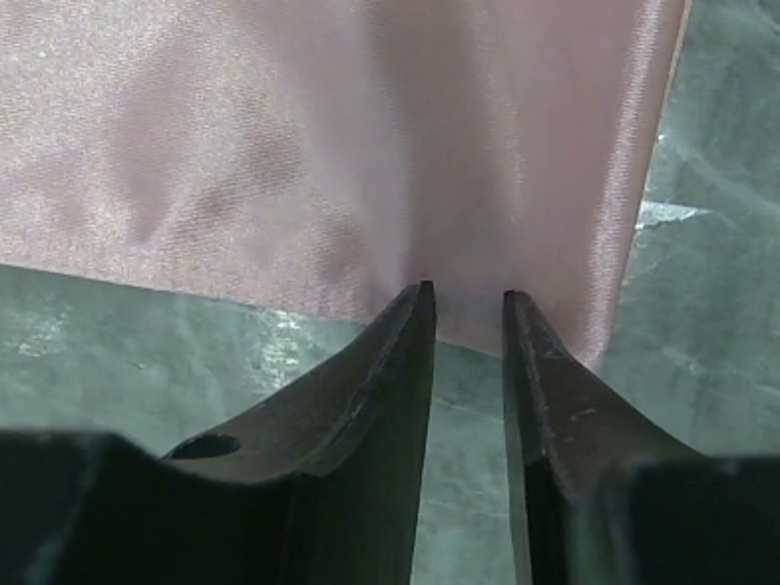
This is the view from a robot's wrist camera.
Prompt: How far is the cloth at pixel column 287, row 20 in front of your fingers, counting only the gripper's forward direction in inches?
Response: Around 1.3 inches

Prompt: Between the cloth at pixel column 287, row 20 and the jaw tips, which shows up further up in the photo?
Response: The cloth at pixel column 287, row 20

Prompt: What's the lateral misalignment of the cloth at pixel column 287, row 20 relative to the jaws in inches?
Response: Left by 1.3 inches

